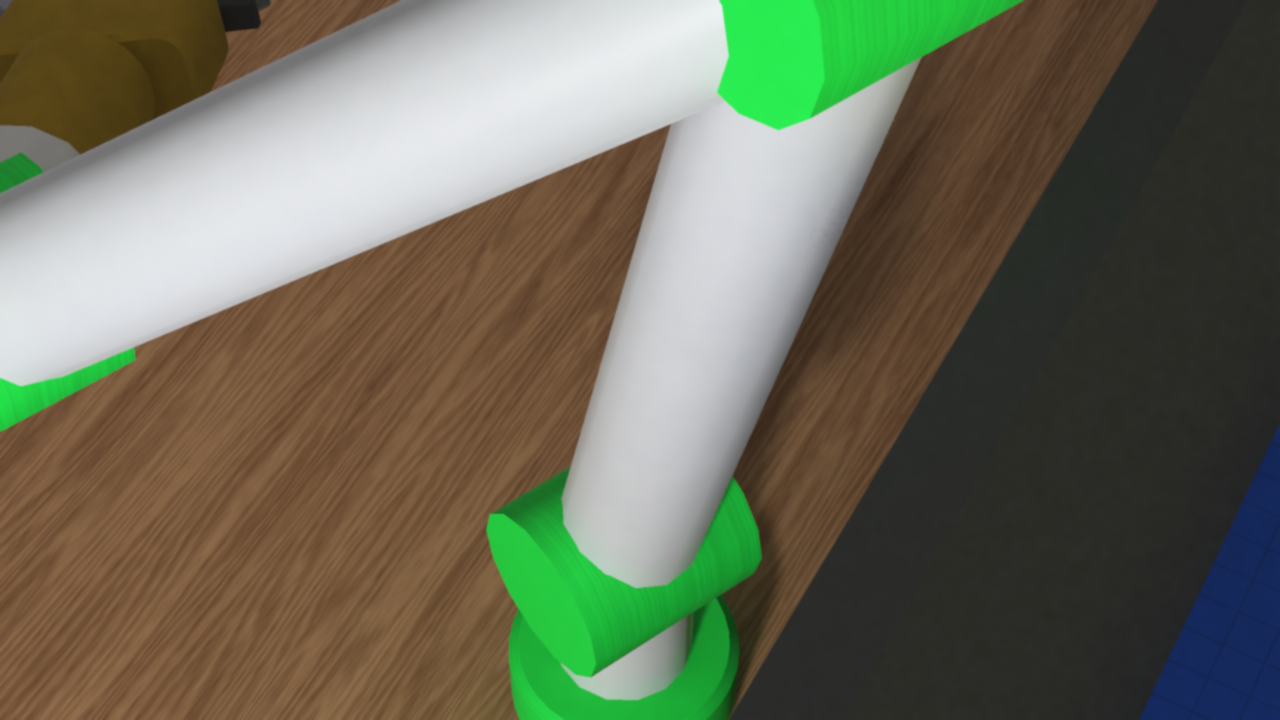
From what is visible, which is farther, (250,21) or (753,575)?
(753,575)

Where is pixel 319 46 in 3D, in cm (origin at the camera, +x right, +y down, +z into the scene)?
(-8.1, -7.9, 58.2)

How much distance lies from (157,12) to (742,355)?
263 millimetres

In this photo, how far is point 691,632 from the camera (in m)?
0.911

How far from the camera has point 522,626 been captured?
92.5 cm

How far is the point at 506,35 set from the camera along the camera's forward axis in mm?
540

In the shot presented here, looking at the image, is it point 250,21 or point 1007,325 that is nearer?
point 1007,325

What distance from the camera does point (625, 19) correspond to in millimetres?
525

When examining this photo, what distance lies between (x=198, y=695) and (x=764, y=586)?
0.785 ft

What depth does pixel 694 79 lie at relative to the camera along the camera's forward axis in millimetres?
531

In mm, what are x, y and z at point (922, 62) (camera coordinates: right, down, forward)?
(143, -150, 1166)

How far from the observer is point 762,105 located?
521 millimetres

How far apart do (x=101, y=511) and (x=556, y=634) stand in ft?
0.818

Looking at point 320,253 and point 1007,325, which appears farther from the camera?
point 320,253

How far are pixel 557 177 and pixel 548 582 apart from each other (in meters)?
0.330

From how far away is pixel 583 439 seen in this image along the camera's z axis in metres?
0.779

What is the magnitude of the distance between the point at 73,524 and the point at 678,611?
298 millimetres

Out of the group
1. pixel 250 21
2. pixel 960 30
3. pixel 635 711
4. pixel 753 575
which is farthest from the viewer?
pixel 753 575

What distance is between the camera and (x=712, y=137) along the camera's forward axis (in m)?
0.576

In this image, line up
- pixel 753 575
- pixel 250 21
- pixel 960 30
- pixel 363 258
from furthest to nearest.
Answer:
1. pixel 363 258
2. pixel 753 575
3. pixel 250 21
4. pixel 960 30

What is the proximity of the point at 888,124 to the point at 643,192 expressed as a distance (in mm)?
546

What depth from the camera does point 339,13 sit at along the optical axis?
3.891 feet

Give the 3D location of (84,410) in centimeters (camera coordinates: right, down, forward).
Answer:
(-24.8, 2.3, 103.3)
